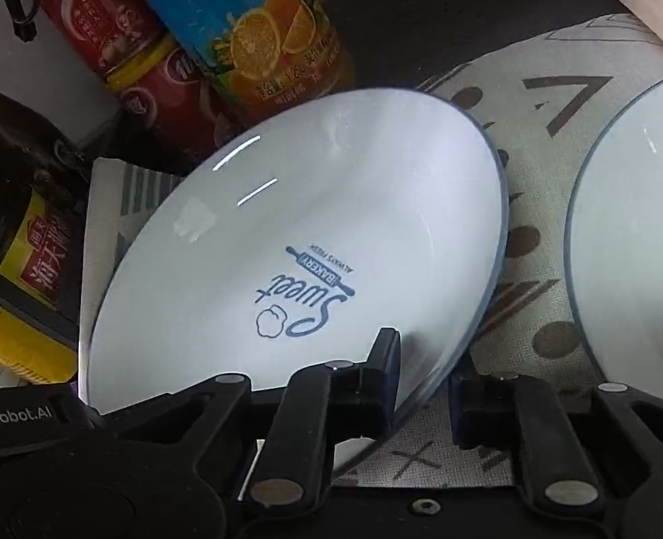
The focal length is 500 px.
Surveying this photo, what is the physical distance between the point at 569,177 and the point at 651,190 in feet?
0.140

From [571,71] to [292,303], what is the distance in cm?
17.2

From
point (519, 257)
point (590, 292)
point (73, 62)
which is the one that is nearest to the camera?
point (590, 292)

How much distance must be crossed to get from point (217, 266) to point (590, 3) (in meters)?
0.250

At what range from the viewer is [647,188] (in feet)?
0.494

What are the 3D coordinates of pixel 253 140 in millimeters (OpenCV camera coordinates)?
(-40, -63, 241)

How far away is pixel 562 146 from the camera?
198 mm

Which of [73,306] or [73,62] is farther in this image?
[73,62]

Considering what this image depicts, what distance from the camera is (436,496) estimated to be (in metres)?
0.059

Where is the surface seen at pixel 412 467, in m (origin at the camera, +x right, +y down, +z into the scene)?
(0.026, 0.070, 0.165)

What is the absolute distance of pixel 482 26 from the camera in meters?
0.258

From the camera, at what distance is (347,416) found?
0.324 feet

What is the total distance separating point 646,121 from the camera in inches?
6.01

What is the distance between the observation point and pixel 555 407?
78 mm

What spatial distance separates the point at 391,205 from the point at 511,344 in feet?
0.241

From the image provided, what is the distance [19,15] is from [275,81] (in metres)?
0.178

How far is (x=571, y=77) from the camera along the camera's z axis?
0.690ft

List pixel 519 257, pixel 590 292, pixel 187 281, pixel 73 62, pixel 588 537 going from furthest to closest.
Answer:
pixel 73 62 > pixel 187 281 > pixel 519 257 > pixel 590 292 > pixel 588 537

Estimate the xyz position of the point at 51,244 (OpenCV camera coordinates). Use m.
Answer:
(-0.150, -0.010, 0.237)

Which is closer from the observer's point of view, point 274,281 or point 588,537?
point 588,537

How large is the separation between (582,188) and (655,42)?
0.408 feet

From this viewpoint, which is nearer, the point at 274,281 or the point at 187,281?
the point at 274,281

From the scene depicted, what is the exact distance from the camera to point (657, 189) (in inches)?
5.94
